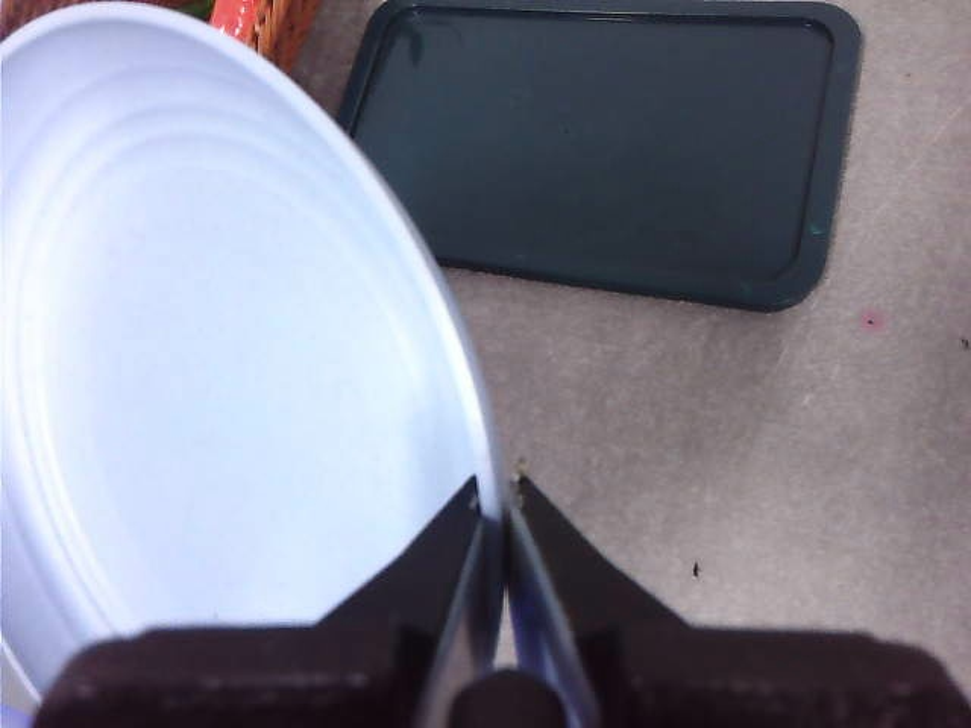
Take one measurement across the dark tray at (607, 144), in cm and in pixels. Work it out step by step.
Physical size ≈ 27.6 cm
Edges: (343, 95), (842, 164)
Apparent size = √((842 − 343)² + (164 − 95)²) = 504 px
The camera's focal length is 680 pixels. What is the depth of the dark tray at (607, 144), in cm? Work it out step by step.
Depth = focal length × physical size ÷ apparent size = 680 × 27.6 ÷ 504 = 37.2 cm
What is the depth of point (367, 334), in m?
0.154
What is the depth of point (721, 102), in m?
0.351
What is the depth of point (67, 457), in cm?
19.8
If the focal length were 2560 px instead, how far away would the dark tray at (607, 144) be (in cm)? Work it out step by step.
Depth = focal length × physical size ÷ apparent size = 2560 × 27.6 ÷ 504 = 140.2 cm
